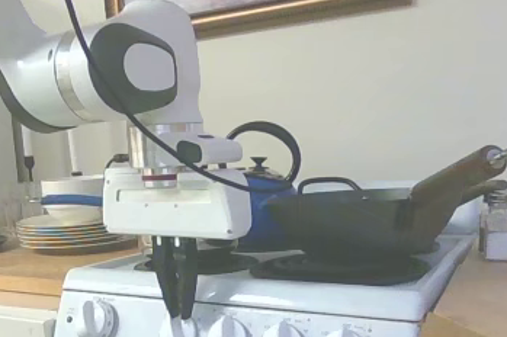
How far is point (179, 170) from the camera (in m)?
0.612
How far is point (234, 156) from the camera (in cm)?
61.3
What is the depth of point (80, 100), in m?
0.543
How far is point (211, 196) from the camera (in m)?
0.606
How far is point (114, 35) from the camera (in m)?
0.525
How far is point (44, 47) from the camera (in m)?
0.558
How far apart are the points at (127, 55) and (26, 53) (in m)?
0.116
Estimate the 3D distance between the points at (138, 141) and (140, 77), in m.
0.092
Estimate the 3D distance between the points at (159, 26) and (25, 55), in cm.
13.5
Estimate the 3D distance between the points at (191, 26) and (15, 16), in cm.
17.8
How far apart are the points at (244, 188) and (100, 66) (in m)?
0.191
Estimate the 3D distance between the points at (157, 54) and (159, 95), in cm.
3.9
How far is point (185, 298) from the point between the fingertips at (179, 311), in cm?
2.2
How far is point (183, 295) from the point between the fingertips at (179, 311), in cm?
2.6
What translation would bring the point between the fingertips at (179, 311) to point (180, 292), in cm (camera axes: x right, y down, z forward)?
0.4, -2.4, -2.0
